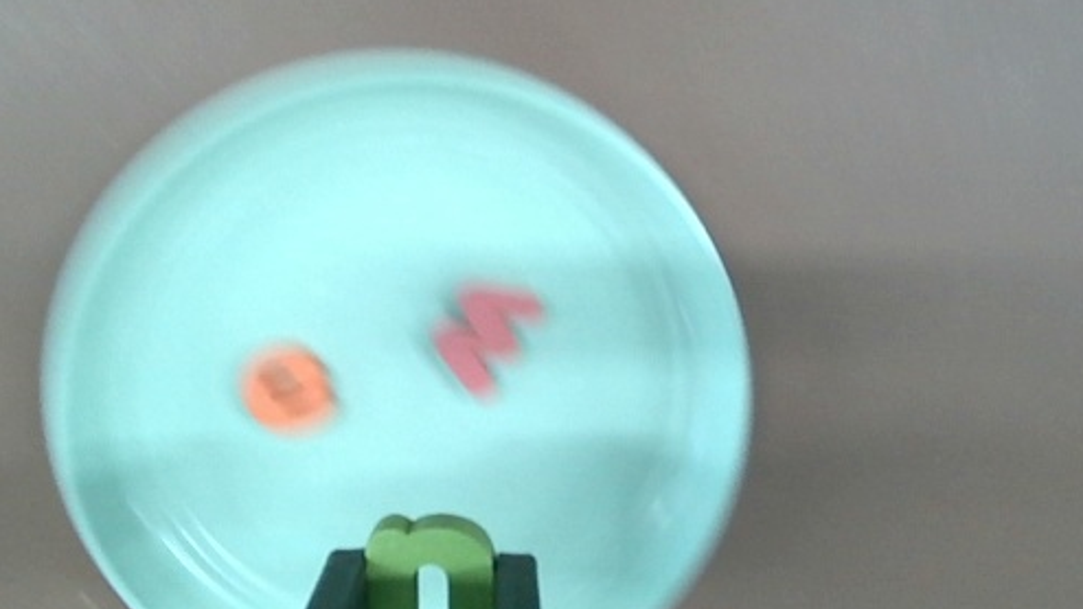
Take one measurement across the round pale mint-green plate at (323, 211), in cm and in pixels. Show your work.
True span ≈ 19.6 cm
Edge pixels: (44, 367), (745, 342)
Span in the image = √((745 − 44)² + (367 − 342)²) = 701 px
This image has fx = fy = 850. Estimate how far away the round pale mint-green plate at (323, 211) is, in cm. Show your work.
Distance = focal length × true span / span in the image = 850 × 19.6 / 701 = 23.8 cm
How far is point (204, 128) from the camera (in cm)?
22.2
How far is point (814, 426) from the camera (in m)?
0.282
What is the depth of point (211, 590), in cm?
26.1
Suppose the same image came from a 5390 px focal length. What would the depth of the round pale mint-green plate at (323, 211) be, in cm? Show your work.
Distance = focal length × true span / span in the image = 5390 × 19.6 / 701 = 150.7 cm
